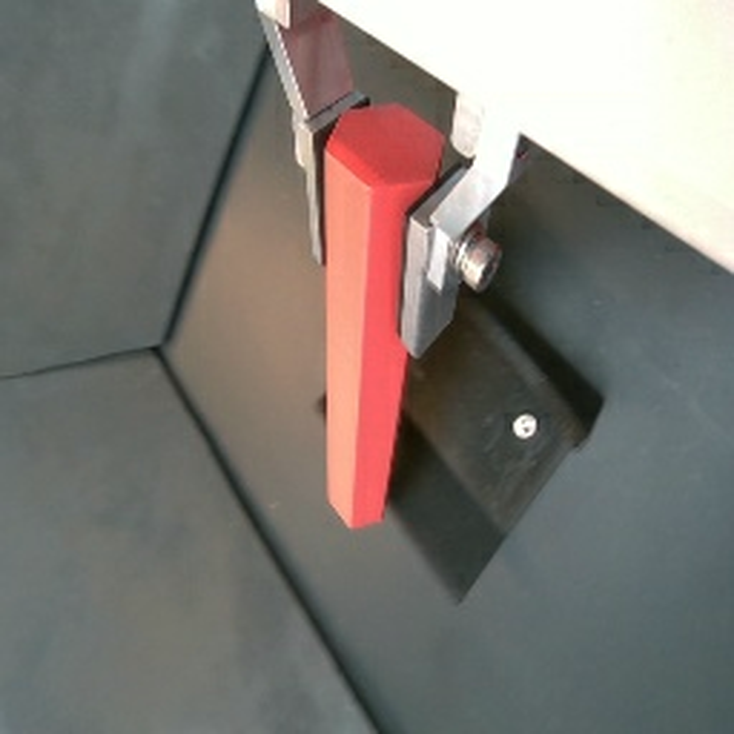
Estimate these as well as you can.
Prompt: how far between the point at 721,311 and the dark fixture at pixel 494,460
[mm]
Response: 117 mm

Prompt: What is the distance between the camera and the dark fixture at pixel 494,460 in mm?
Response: 253 mm

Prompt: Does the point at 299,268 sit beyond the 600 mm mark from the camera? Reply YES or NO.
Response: NO

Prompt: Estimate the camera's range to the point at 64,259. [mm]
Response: 374 mm

